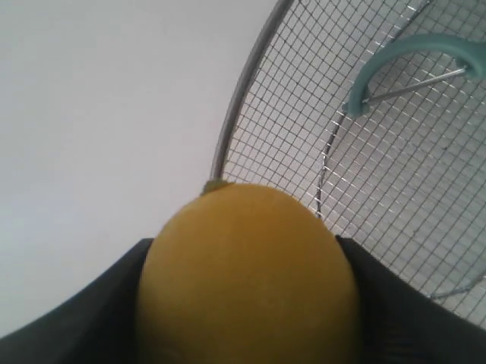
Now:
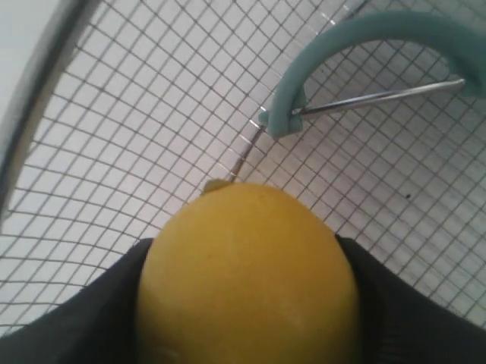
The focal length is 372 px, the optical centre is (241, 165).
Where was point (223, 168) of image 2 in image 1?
[322, 141]
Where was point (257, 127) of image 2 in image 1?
[341, 114]
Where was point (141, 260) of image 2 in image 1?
on the gripper
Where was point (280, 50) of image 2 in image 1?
[351, 66]
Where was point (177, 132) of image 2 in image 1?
[290, 124]
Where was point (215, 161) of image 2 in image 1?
[317, 138]
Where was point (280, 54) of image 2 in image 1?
[351, 69]
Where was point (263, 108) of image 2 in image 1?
[343, 102]
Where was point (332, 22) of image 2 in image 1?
[383, 45]
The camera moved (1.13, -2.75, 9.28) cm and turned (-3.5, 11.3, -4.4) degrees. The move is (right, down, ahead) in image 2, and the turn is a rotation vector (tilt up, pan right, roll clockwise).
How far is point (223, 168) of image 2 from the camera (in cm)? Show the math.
Same point in image 1: (322, 141)
Lens distortion: small
With the camera's turn undone = (322, 141) rotated by (3.5, -11.3, 4.4) degrees = (250, 122)
Parallax in y = 122 − 168 = -46 px
Pixels from centre = 122 − 165 = -43 px
Depth = (focal length × move down − pixels from centre × move ahead) ÷ parallax = (372 × (-2.75) − (-43) × 9.28) ÷ (-46) = (-1023 − (-399.04)) ÷ (-46) = -623.96 ÷ (-46) = 13.6 cm
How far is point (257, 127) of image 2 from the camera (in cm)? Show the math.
Same point in image 1: (341, 114)
Lens distortion: small
With the camera's turn undone = (341, 114) rotated by (3.5, -11.3, 4.4) degrees = (270, 98)
Parallax in y = 98 − 127 = -29 px
Pixels from centre = 98 − 165 = -67 px
Depth = (focal length × move down − pixels from centre × move ahead) ÷ parallax = (372 × (-2.75) − (-67) × 9.28) ÷ (-29) = (-1023 − (-621.76)) ÷ (-29) = -401.24 ÷ (-29) = 13.8 cm
